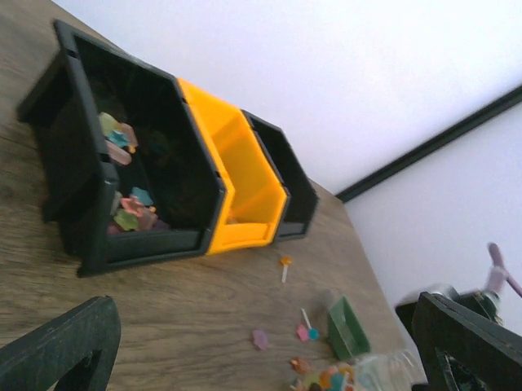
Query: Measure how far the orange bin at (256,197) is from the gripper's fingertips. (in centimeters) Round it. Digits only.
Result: 32
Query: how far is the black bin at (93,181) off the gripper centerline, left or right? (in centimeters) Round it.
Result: 11 left
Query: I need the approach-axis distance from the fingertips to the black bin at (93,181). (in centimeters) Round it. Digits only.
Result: 11
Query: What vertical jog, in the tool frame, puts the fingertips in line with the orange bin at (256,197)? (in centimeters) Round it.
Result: 10 down
